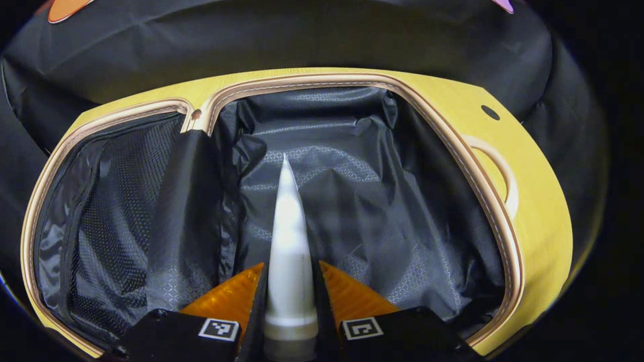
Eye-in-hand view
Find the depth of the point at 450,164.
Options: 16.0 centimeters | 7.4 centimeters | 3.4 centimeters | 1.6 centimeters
16.0 centimeters
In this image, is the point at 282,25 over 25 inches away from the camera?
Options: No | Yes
No
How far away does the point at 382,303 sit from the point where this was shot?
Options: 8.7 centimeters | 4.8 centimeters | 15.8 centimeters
8.7 centimeters
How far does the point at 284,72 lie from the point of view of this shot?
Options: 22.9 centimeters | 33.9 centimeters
33.9 centimeters
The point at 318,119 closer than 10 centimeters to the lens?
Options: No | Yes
No
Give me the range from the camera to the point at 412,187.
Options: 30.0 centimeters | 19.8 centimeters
19.8 centimeters
